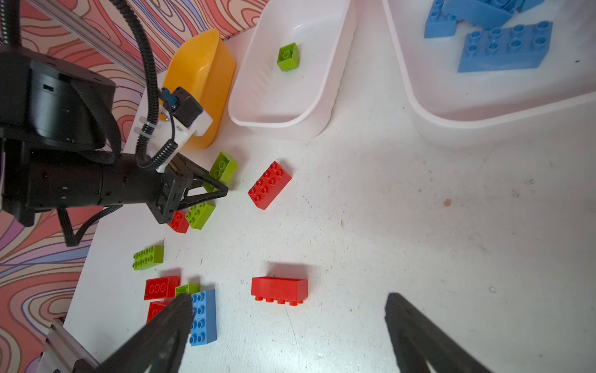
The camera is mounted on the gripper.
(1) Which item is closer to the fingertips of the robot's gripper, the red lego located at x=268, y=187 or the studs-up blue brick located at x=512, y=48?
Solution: The red lego
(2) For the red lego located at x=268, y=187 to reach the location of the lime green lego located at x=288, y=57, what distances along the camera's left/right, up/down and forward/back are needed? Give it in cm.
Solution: Right by 3.1cm, up by 20.7cm, forward by 5.0cm
